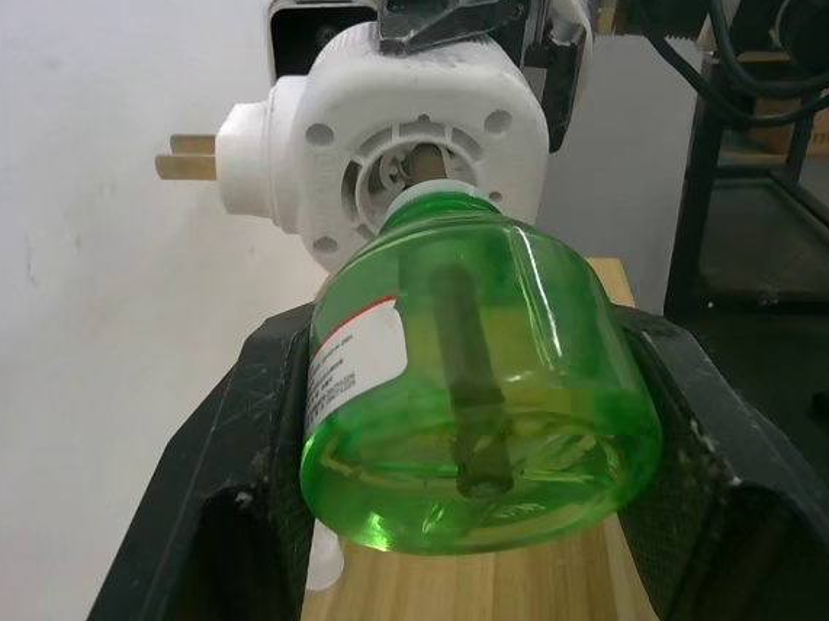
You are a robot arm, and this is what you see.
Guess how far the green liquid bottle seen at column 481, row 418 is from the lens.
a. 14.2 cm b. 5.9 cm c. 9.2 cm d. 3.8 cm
b
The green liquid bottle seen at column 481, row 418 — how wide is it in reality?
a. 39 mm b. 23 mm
a
